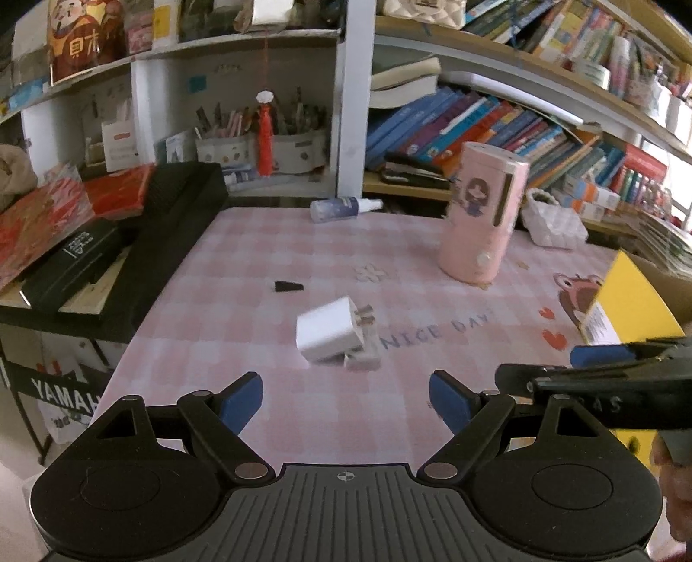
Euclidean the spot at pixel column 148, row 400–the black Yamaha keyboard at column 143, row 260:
19.0 cm.
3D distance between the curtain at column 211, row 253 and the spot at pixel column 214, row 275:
Not visible.
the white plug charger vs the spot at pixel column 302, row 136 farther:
The spot at pixel column 302, row 136.
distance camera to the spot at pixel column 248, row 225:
47.2 cm.
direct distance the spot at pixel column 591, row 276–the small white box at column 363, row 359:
45.4 cm.
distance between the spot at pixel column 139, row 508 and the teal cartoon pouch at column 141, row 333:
Not visible.
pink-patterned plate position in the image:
Not in the image.
